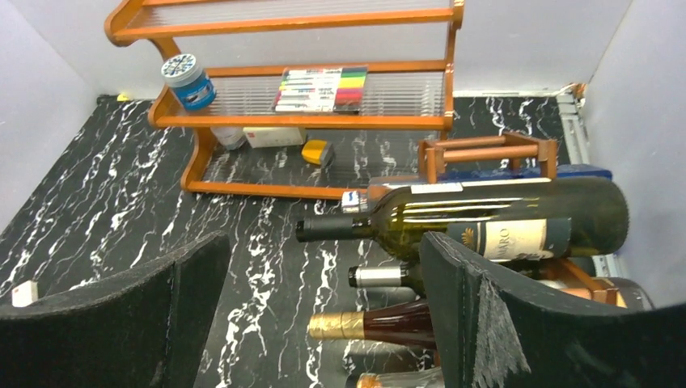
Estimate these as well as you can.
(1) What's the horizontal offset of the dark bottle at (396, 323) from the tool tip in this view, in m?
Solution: Compared with the fingertips, the dark bottle at (396, 323) sits off to the side by 0.063 m right.
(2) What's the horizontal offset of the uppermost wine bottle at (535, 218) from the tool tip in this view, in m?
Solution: Compared with the fingertips, the uppermost wine bottle at (535, 218) sits off to the side by 0.171 m right.
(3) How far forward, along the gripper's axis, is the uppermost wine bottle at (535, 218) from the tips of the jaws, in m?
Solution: The axial distance from the jaws to the uppermost wine bottle at (535, 218) is 0.091 m.
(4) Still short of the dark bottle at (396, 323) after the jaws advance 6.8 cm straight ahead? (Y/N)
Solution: N
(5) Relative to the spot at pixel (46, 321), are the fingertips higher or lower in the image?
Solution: The fingertips are higher in the image.
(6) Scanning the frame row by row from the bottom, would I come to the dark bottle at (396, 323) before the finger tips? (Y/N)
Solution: Y.
